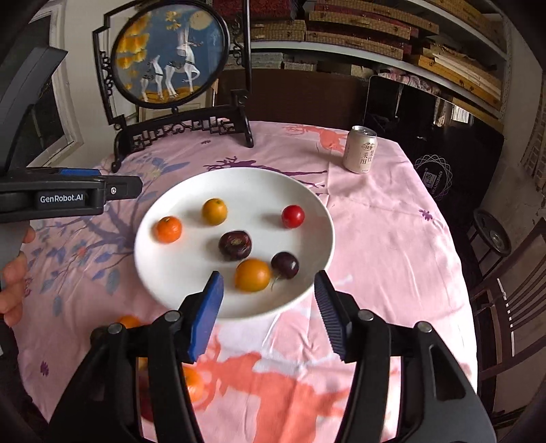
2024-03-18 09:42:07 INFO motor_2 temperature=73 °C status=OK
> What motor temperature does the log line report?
73 °C
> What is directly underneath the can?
The pink patterned cloth
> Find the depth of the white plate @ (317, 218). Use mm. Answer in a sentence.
The camera is separated from the white plate @ (317, 218) by 275 mm.
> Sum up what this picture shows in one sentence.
A black two-fingered gripper is held over a cloth-covered table where small round produce sits in a white dish.
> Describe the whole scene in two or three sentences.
A table covered with a patterned pink cloth holds a white dish with several small round fruits or vegetables in red, orange and dark colours. A can and a round picture in an ornate black frame stand towards the back of the table, with shelves of stacked boxes behind. Black gripper fingers reach in from the bottom, and part of a person's hand shows at the left edge.
